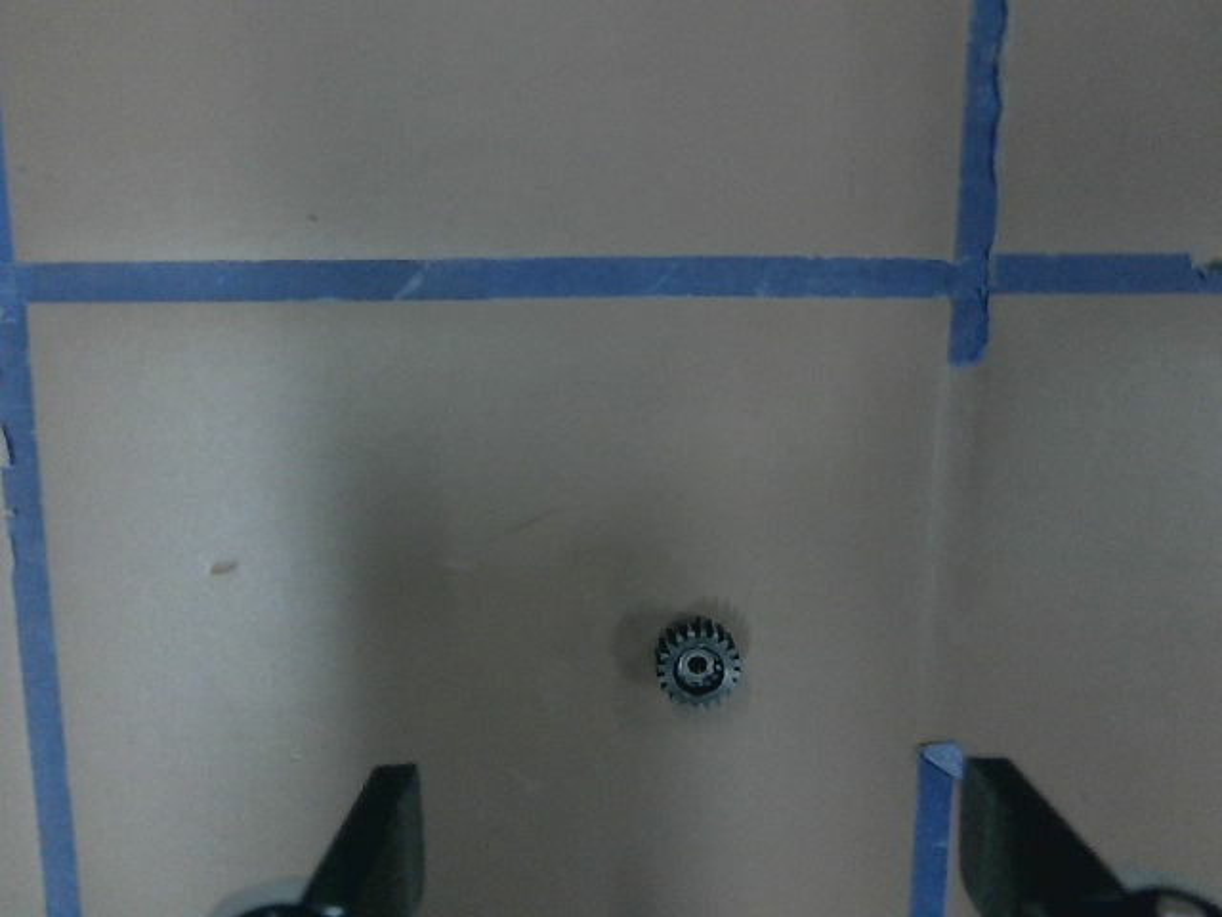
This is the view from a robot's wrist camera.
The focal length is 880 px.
The span of the small black toothed bearing gear from edge to edge is 2.1 centimetres.
